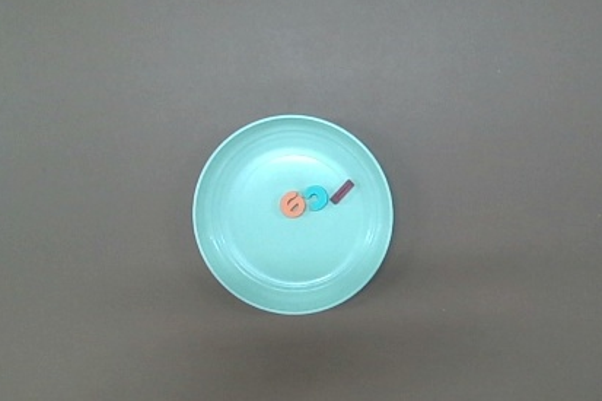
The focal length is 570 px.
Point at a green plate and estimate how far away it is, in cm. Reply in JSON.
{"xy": [298, 266], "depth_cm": 57.9}
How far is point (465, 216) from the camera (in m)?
0.577
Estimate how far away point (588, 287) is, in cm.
58.4
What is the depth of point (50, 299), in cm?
59.7
